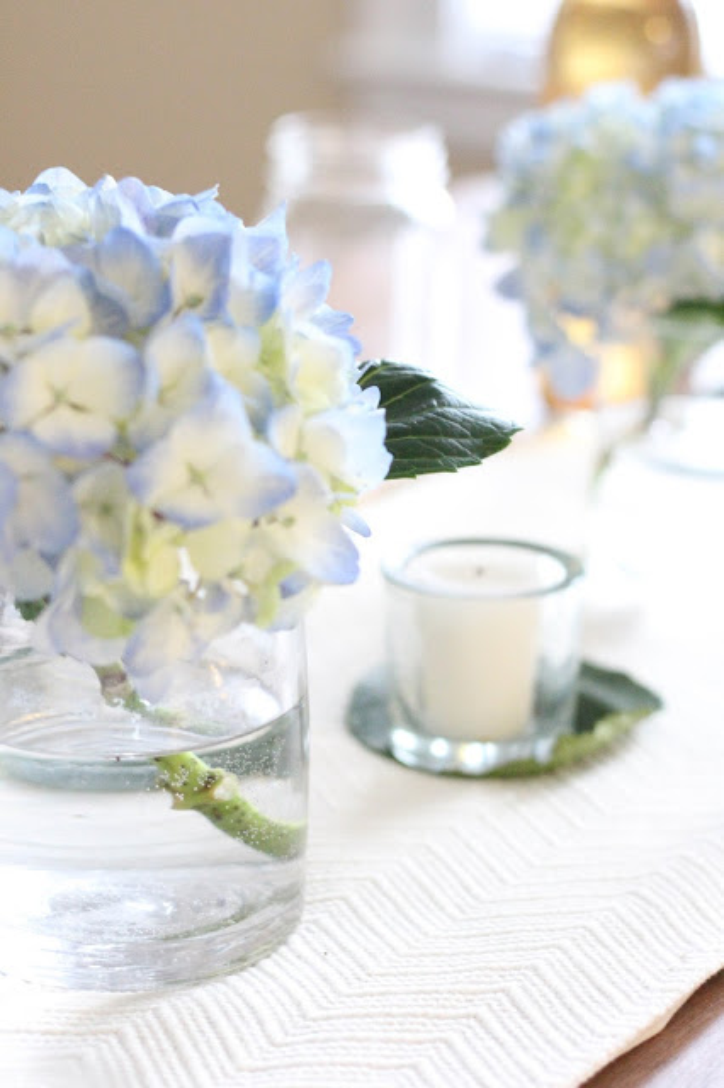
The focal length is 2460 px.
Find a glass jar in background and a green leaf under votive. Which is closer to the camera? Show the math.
Glass jar in background: pixel (374, 225), depth ≈ 111.9 cm
Green leaf under votive: pixel (585, 740), depth ≈ 73.6 cm
Comparison: 73.6 < 111.9
Answer: green leaf under votive
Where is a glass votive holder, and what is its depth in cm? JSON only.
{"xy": [481, 651], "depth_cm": 72.3}
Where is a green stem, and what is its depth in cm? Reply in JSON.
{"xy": [208, 786], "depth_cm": 60.4}
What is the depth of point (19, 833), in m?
0.60
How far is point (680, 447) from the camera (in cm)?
90.4
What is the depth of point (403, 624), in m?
0.73
